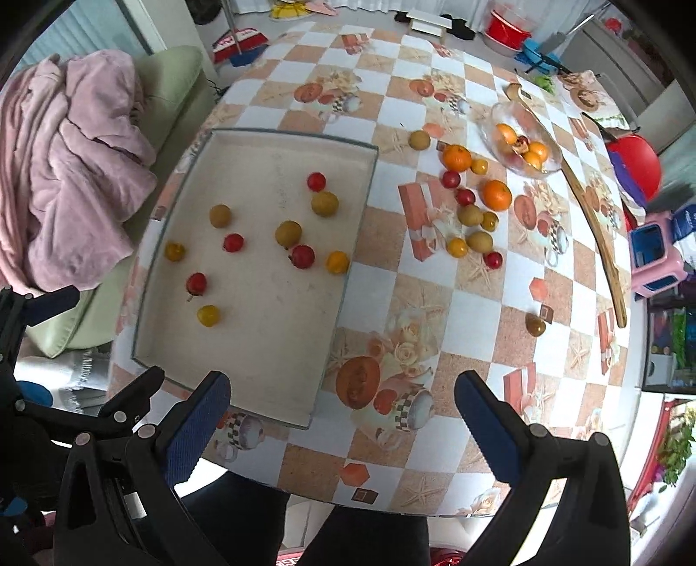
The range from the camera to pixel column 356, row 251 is 27.2 cm.
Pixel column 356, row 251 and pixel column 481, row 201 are 17.1 cm apart.
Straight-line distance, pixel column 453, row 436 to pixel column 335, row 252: 23.0 cm.
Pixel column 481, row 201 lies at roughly 28.0 cm from the camera.
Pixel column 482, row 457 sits 23.7 cm from the camera.
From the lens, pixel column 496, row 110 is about 26.0 cm away.
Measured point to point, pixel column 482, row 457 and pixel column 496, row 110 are 45.1 cm apart.
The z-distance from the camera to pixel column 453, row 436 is 24.3 cm.
